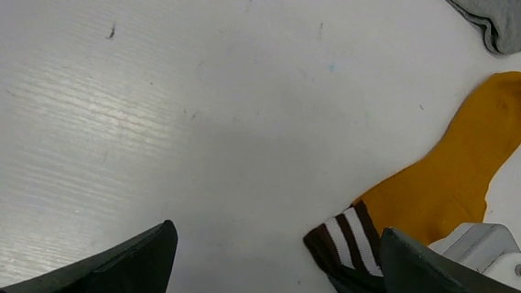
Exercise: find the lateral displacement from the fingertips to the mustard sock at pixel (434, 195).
Right 14.8 centimetres.

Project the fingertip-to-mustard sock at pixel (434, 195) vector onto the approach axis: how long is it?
Around 14.6 centimetres.

